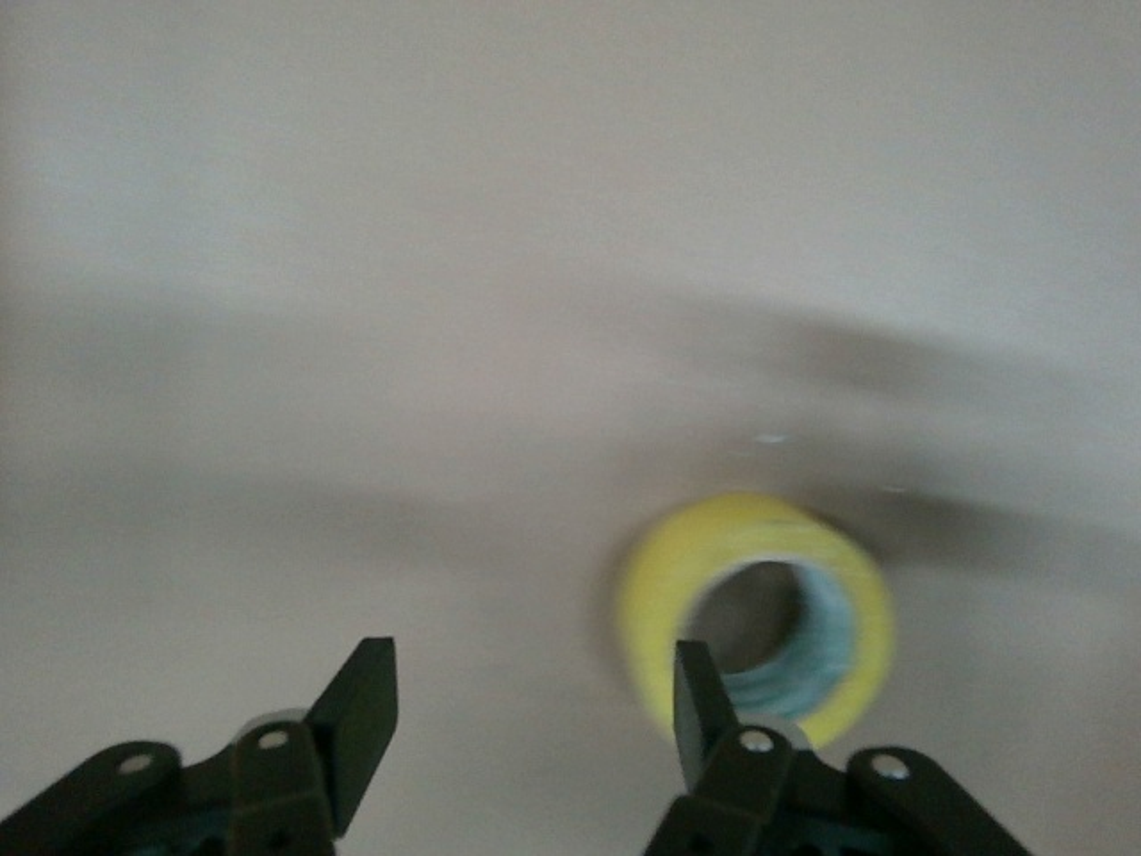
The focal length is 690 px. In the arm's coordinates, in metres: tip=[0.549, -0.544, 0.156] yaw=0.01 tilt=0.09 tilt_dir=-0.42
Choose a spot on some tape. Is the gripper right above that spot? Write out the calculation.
Tape: pixel (756, 616)
Going straight down, the gripper lands at: (525, 527)
Error right in the picture ≈ 0.108 m
Error up in the picture ≈ -0.045 m
Picture right, in the arm's axes = (cos(yaw), sin(yaw)) = (cos(0.01), sin(0.01)) = (1.000, 0.010)
Picture up, in the arm's axes = (-sin(yaw), cos(yaw)) = (-0.010, 1.000)
Move = error right × picture right + error up × picture up = 0.108 × (1.000, 0.010) + (-0.045) × (-0.010, 1.000) = (0.108, -0.044) m
New position = tip + move = (0.549, -0.544) + (0.108, -0.044) = (0.657, -0.588) m
Distance to move = √(0.108² + (-0.044)²) = 0.117 m
Lined up (within 0.02 m)? 0.117 ≥ 0.02, so no
